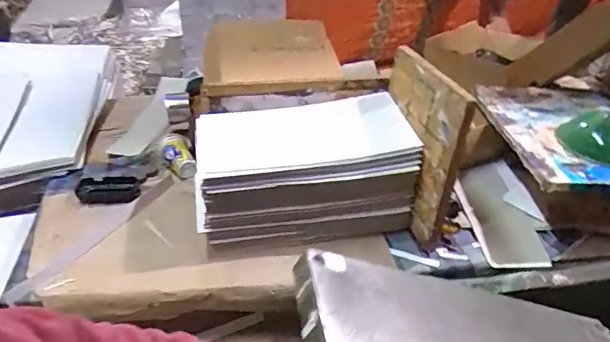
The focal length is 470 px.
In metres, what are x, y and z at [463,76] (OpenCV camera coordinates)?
(0.482, -0.288, 1.425)

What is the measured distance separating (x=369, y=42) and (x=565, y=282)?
2.199 m

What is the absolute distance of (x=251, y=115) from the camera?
2.903 feet

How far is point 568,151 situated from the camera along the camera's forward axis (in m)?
0.860

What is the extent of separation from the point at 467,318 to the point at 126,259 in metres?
0.535

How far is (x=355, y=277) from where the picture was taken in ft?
1.671

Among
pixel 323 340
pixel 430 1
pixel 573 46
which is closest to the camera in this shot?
pixel 323 340

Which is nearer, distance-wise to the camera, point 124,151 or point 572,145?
point 572,145

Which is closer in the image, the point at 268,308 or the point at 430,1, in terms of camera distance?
the point at 268,308

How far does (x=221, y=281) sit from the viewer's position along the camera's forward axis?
0.752m

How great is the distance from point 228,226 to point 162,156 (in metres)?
0.295

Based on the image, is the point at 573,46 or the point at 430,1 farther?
the point at 430,1

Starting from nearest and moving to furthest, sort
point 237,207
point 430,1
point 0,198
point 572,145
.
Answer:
point 237,207 → point 572,145 → point 0,198 → point 430,1

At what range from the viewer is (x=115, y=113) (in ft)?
4.010

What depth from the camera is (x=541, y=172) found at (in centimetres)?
79.2

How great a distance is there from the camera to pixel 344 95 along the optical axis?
895 mm

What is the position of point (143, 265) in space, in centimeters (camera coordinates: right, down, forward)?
(-26.2, 15.3, 76.0)

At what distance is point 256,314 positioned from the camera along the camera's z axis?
79.7 centimetres

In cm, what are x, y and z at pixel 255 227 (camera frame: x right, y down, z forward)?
(-8.4, 9.6, 78.8)

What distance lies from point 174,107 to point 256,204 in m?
0.474

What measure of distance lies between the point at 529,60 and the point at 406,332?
2.934 ft

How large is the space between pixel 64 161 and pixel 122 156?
11.5 centimetres

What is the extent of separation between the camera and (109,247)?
0.792 m
